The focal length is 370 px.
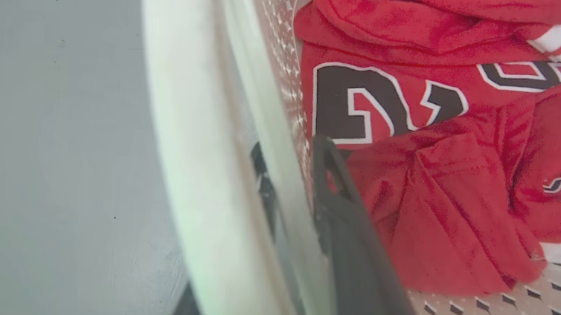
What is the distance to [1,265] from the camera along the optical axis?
0.246m

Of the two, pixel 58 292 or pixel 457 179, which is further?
pixel 58 292

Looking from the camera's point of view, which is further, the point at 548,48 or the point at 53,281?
the point at 53,281

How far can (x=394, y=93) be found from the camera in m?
0.192

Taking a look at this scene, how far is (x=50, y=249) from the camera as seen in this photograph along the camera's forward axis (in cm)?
24.3

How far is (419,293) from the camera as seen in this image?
17.9 centimetres

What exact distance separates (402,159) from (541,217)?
0.073 meters

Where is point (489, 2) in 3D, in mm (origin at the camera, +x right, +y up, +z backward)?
(103, 77, -168)

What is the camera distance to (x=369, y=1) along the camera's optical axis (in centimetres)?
18.5

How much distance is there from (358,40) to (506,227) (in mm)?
121

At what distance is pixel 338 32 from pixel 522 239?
143 millimetres

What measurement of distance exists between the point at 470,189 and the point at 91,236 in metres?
0.224

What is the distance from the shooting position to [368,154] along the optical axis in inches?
7.78

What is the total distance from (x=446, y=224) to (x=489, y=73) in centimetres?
8.3

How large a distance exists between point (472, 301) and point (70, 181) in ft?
0.780

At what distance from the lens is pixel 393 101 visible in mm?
192

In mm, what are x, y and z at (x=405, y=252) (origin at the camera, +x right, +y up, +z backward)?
(63, -48, -186)

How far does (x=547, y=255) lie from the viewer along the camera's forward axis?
180 millimetres

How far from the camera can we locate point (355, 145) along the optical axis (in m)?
0.194

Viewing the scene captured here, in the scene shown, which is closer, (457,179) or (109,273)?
(457,179)

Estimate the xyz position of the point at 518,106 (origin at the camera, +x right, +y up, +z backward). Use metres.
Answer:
(0.129, 0.027, -0.189)
